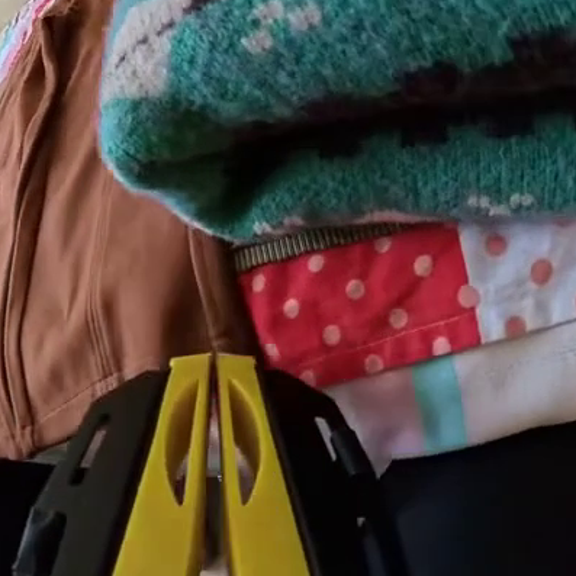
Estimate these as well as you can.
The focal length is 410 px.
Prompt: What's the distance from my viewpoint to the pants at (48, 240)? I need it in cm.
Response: 32.9 cm or so.

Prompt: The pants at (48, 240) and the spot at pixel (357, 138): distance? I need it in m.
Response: 0.307 m or so.

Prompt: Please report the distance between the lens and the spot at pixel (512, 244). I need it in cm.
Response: That's 14.8 cm.

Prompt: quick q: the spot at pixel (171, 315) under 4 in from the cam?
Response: no

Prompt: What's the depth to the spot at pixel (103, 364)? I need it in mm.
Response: Close to 224 mm.

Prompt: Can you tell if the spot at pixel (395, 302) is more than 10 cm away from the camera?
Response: yes

